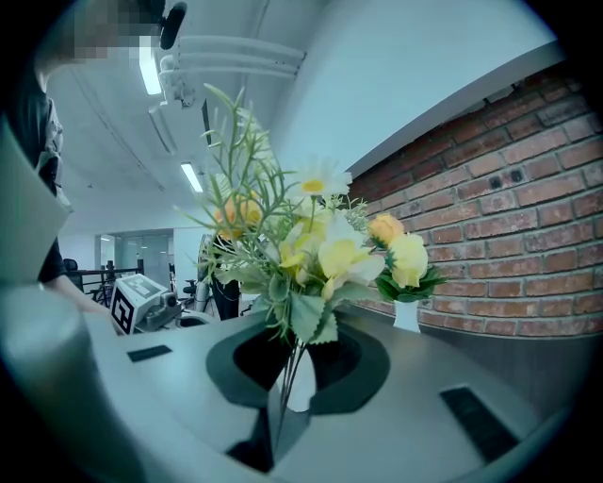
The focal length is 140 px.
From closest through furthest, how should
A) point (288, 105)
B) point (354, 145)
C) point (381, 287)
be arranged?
point (381, 287), point (354, 145), point (288, 105)

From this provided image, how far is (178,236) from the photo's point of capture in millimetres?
3175

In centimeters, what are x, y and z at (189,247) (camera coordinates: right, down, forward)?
(-303.0, 26.3, 325.4)

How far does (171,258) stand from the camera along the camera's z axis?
3.443 m

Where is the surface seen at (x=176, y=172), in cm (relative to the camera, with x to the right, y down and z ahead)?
(-305.3, -159.9, 260.7)

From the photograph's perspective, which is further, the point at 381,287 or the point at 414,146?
the point at 414,146

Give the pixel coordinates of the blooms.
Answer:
[320, 250]

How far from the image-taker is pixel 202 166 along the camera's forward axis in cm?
232.0

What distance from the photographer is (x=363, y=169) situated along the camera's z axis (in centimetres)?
57.7

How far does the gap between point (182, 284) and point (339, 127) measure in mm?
4560

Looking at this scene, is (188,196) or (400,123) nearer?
(400,123)

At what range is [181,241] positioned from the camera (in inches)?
125.50

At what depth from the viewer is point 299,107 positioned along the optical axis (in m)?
0.954

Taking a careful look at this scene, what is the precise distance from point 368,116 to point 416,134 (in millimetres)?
196

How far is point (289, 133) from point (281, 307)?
150.1cm

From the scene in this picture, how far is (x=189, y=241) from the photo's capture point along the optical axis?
327.2 centimetres

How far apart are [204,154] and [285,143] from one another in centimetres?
175.7

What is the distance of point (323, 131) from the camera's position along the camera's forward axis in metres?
0.699
